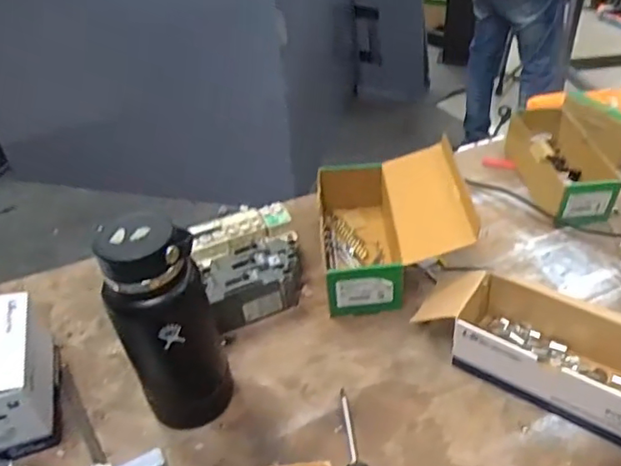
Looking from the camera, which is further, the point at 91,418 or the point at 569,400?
the point at 91,418

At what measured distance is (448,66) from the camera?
261.3 centimetres

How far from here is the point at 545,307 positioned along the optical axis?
679mm

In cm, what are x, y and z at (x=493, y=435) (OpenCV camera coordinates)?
(19.8, 21.9, 59.7)

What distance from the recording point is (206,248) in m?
0.78

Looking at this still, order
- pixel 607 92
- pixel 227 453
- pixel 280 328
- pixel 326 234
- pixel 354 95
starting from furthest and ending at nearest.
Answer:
pixel 354 95 → pixel 607 92 → pixel 326 234 → pixel 280 328 → pixel 227 453

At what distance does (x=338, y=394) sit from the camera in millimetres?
662

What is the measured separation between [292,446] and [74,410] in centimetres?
25.1

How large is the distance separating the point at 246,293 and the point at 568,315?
15.66 inches

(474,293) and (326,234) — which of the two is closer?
(474,293)

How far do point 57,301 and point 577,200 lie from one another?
0.75 metres

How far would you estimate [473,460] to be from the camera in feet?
1.90

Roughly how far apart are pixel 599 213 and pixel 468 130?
4.262 ft

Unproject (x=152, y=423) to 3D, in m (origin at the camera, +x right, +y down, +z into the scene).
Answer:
(-0.169, 0.209, 0.659)

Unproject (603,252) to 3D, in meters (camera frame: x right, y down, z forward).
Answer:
(0.433, 0.029, 0.794)

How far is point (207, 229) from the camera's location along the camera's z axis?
0.81 metres

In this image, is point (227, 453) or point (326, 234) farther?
point (326, 234)

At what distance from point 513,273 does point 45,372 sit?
0.58 metres

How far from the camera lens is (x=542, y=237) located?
32.88 inches

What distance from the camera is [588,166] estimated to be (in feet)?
3.08

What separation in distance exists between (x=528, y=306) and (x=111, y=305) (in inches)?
18.72

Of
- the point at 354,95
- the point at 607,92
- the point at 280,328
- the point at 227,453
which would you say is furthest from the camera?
the point at 354,95

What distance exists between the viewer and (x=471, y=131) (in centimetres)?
204.7
